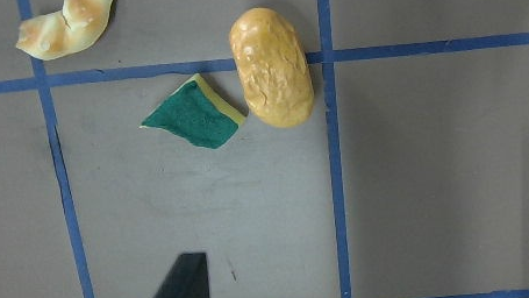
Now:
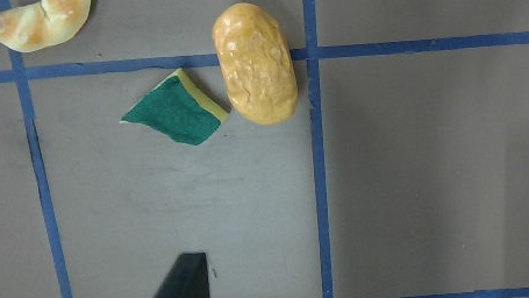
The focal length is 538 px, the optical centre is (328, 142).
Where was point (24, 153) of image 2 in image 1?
[47, 158]
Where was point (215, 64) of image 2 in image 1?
[232, 69]
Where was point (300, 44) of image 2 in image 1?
[315, 48]
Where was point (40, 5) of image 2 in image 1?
[61, 13]
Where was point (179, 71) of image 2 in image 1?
[197, 76]
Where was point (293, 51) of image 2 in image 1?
[309, 55]
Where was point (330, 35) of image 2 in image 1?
[345, 38]
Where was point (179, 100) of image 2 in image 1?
[197, 105]
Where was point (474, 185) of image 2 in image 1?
[491, 185]
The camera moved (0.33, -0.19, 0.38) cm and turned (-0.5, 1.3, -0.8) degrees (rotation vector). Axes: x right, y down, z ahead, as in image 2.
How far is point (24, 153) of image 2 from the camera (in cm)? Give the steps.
Same point in image 1: (47, 158)
Lens distortion: small
With the camera's turn undone = (47, 158) rotated by (0.5, -1.3, 0.8) degrees = (31, 149)
Shift in x = 31 − 24 = 7 px, too small to triangulate
Estimated depth ≈ 44.5 cm
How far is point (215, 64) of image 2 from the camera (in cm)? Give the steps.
Same point in image 1: (232, 69)
Lens distortion: small
With the camera's turn undone = (232, 69) rotated by (0.5, -1.3, 0.8) degrees = (220, 62)
Shift in x = 220 − 215 = 5 px, too small to triangulate
Estimated depth ≈ 43.4 cm
